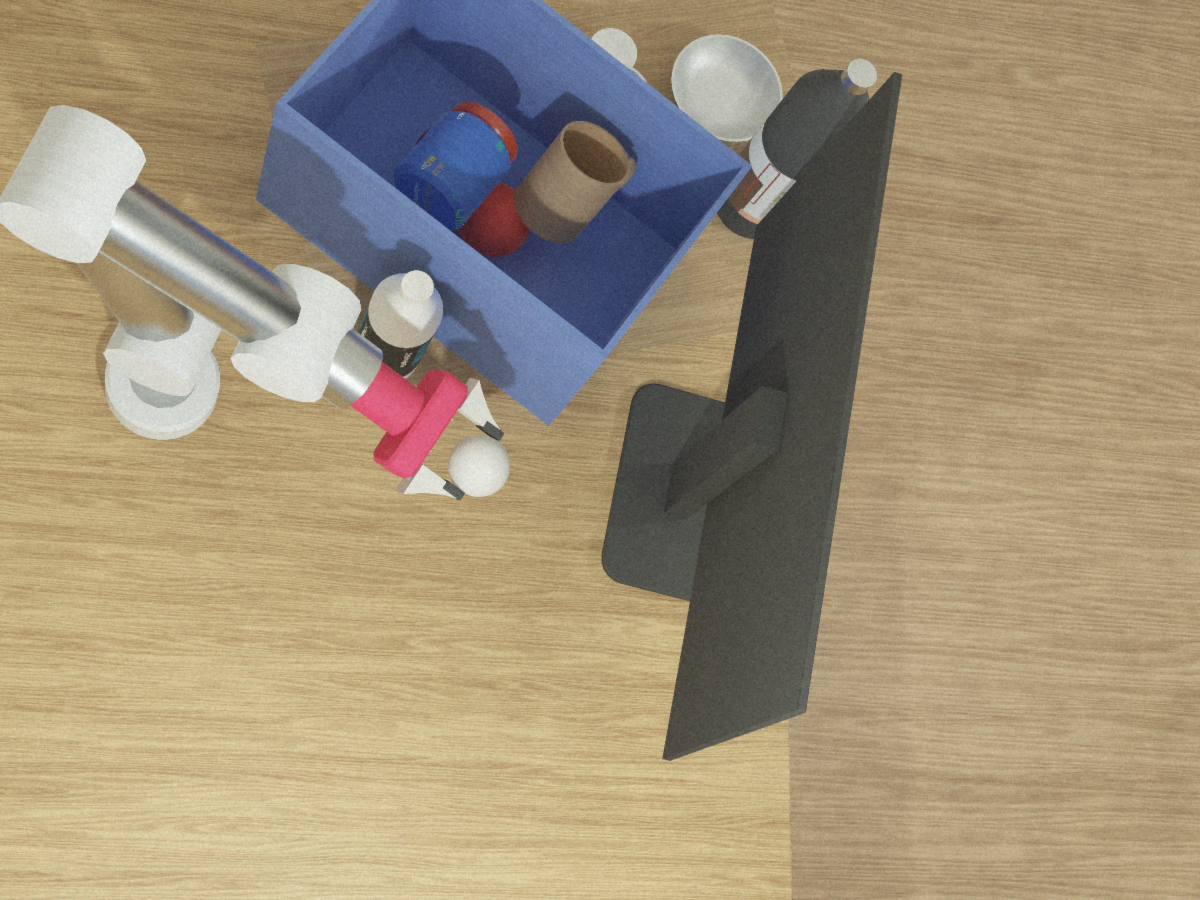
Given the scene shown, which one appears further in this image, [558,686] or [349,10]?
[349,10]

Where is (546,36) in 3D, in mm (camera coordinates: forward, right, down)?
(1769, -53, -408)

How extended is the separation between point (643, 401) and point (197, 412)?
460mm

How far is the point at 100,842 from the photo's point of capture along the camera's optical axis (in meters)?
1.633

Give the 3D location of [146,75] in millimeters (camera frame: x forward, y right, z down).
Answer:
(1844, -466, -385)

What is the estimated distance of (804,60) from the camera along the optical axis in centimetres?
284.8

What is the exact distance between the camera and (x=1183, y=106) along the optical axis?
302.2 cm

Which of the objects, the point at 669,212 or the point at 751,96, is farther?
the point at 751,96

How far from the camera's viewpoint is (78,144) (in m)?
1.347

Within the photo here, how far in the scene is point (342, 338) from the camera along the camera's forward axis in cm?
153.6

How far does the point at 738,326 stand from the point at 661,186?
166 mm

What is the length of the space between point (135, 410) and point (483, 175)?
0.405 m

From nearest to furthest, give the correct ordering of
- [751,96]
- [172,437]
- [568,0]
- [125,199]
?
[125,199] → [172,437] → [751,96] → [568,0]

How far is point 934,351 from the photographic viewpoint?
2.768m

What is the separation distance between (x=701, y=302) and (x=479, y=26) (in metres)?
0.376

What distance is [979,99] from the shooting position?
9.568ft

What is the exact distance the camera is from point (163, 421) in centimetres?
171.7
